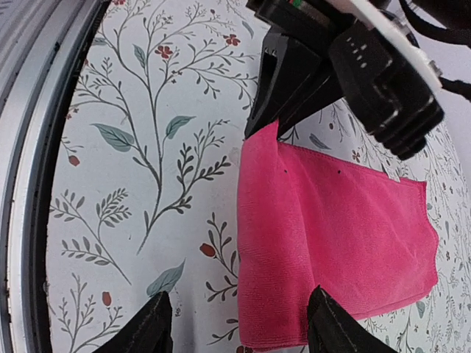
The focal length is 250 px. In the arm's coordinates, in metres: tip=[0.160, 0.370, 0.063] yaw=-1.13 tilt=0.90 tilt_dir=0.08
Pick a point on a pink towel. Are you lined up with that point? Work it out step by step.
Pink towel: at (326, 220)
Going straight down, the gripper lands at: (202, 292)
Offset right in the picture ≈ 0.098 m
Offset up in the picture ≈ 0.049 m
Picture right, in the arm's axes = (cos(yaw), sin(yaw)) = (cos(-1.13), sin(-1.13)) = (0.427, -0.904)
Picture up, in the arm's axes = (-sin(yaw), cos(yaw)) = (0.904, 0.427)
Move = offset right × picture right + offset up × picture up = 0.098 × (0.427, -0.904) + 0.049 × (0.904, 0.427) = (0.086, -0.068) m
Target = tip + move = (0.160, 0.370) + (0.086, -0.068) = (0.246, 0.302) m
Distance to move = √(0.086² + (-0.068)²) = 0.110 m
Lined up (within 0.02 m)? 0.110 ≥ 0.02, so no
